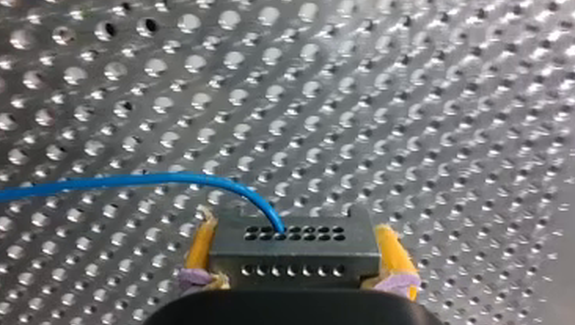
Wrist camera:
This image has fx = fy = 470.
distance from camera to the tabletop at pixel [443, 85]: 26.5 cm
the spot at [217, 113] depth from viewpoint: 25.8 cm
less depth (the spot at [52, 239] vs the connector at pixel [296, 259]): The connector at pixel [296, 259]
the spot at [25, 310] distance from viewpoint: 29.9 cm
the spot at [206, 126] z-depth: 26.0 cm
the spot at [145, 187] or the spot at [132, 19] in front: The spot at [132, 19]
